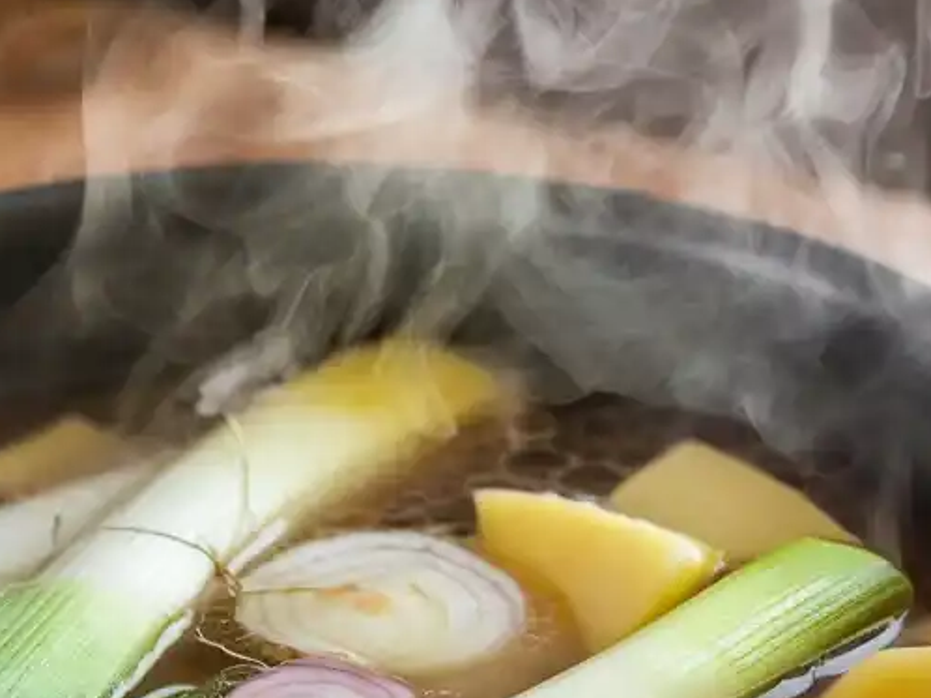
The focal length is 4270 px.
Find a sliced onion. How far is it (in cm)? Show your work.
Position in the image: (384, 601)
Endpoints: (240, 594), (526, 610)
Size in the image = √((526 − 240)² + (610 − 594)²) = 286 px
True size ≈ 5.4 cm
Depth = focal length × true size / size in the image = 4270 × 5.4 / 286 = 80.6 cm
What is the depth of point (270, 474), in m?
0.844
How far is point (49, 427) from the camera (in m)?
0.883
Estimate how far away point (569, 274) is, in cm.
85.0
